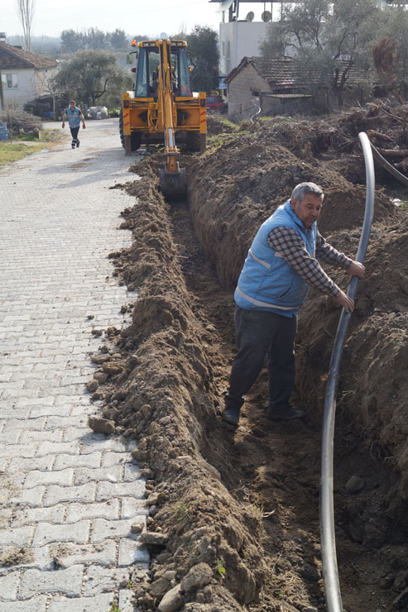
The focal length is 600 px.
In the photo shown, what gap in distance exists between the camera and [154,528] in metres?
3.36

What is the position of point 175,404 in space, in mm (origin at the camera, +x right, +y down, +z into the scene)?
(-204, 717, 4362)

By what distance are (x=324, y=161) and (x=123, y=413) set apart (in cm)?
915

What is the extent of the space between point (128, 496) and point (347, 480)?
1.95 metres

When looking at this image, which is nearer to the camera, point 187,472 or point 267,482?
point 187,472

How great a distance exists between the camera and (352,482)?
462cm

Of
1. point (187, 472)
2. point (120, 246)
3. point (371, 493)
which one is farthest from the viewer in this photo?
point (120, 246)

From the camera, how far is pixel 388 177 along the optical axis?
1146cm

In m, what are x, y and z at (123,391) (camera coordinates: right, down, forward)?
(-0.63, 0.67, 4.68)

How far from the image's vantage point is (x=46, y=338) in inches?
233

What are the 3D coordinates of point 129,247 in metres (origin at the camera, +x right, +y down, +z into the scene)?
(-1.09, -0.86, 8.75)

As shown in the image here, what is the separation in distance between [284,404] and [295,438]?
1.24 ft

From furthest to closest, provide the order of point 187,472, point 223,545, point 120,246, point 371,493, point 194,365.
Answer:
point 120,246
point 194,365
point 371,493
point 187,472
point 223,545

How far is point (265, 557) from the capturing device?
150 inches

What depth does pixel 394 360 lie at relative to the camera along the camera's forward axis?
465 centimetres

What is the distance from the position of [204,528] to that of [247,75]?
33.9 m

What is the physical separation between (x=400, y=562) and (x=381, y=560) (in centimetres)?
15

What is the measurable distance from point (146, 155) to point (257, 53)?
103 feet

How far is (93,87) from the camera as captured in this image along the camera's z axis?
163 feet

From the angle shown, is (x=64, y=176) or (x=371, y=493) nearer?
(x=371, y=493)

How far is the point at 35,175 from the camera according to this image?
16615mm

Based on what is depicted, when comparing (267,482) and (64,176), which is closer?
(267,482)

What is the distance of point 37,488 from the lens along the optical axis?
377cm
